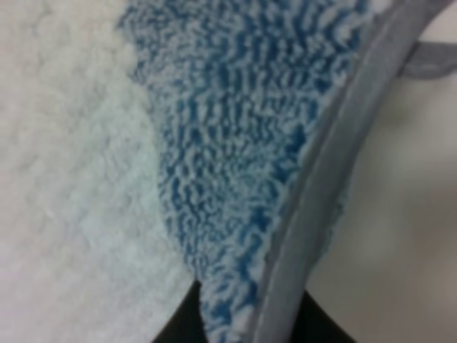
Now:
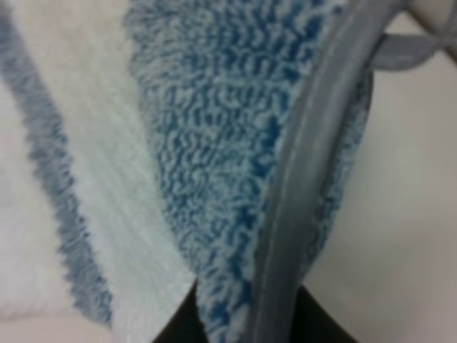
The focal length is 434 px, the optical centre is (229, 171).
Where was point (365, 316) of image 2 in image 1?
out of view
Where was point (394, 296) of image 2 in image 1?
out of view
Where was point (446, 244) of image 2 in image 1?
out of view
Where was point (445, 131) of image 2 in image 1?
out of view
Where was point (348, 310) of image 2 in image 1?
out of view
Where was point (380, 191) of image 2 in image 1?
out of view
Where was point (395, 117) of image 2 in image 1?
out of view
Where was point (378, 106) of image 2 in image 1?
out of view
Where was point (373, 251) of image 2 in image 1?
out of view
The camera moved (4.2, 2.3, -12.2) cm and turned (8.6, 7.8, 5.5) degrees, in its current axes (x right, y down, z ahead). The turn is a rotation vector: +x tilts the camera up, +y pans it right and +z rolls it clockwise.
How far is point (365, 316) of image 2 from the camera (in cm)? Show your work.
Same point in image 1: out of view, so can't triangulate
Estimated depth ≈ 32.7 cm
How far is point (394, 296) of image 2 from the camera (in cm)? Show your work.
Same point in image 1: out of view, so can't triangulate
Estimated depth ≈ 32.7 cm
